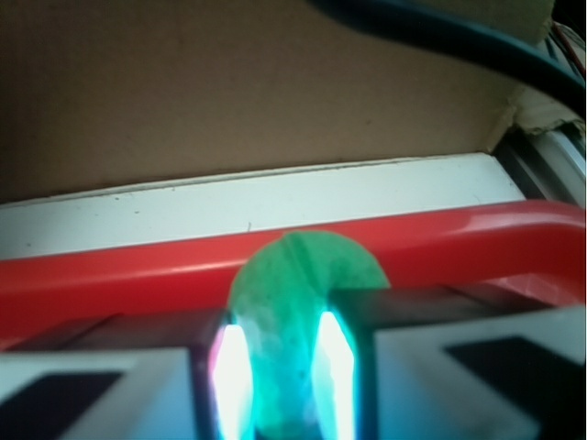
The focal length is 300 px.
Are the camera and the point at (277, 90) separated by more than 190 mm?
Nope
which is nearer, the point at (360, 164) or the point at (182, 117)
The point at (182, 117)
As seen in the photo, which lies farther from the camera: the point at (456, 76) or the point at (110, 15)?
The point at (456, 76)
